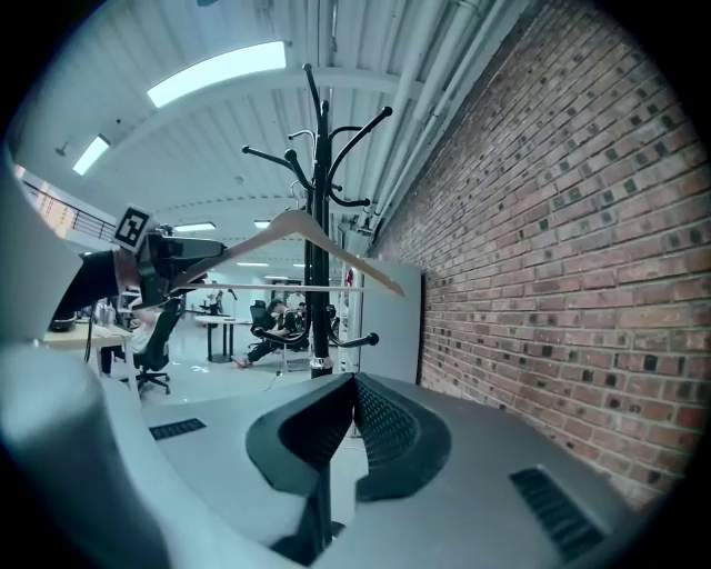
Give me the range from the camera to the spot at pixel 320,156. Reply in plain English. -> Depth: 0.36 m.
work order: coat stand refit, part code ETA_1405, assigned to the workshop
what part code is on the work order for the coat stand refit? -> ETA_1405
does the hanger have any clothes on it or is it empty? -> it's empty
1.4 m: is the spot at pixel 483,148 farther than that from the camera? Yes or no? -> no
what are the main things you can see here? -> coat rack, hanger, brick wall, robot gripper, desks, office chairs, people
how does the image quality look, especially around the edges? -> fisheye view with dark corners and a bluish tint
does the spot at pixel 403,136 sit closer to the lens than the rack at 319,168 does
Yes or no? -> no
